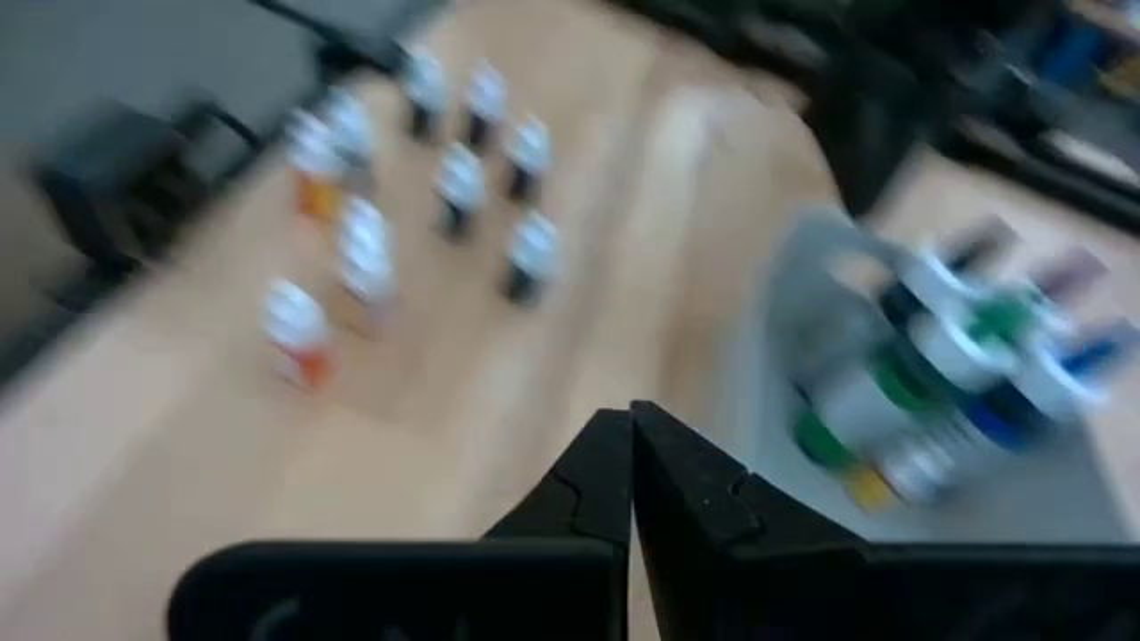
**Question:** What's the minimum gripper opening that fits around the round white cap at [537, 232] in centimetres?
**Answer:** 2.0 cm

**Question:** Which of the round white cap at [537, 232] and the small bottle at [528, 150] is at the front, depth-wise?
**Answer:** the round white cap

